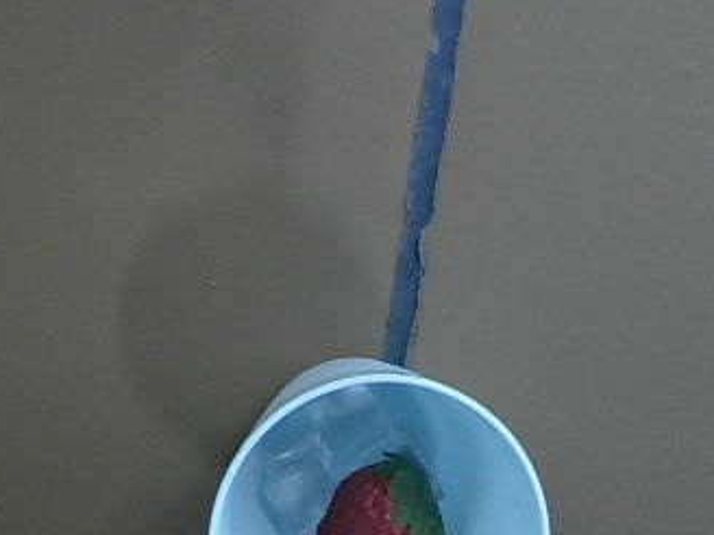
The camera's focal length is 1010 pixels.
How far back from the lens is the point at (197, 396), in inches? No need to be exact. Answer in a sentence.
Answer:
The depth of the point at (197, 396) is 12 in.
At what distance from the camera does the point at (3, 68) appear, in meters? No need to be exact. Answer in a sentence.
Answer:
The camera sees the point at (3, 68) at a depth of 0.30 m.
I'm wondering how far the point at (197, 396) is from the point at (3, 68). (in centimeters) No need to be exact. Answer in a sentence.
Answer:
A straight line from the point at (3, 68) to the point at (197, 396) would be 11 cm long.
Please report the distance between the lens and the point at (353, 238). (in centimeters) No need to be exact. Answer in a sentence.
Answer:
Looking through the camera, the point at (353, 238) is about 31 cm away.
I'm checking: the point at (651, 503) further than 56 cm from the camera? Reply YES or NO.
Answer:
NO.
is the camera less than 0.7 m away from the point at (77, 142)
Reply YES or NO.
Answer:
YES.
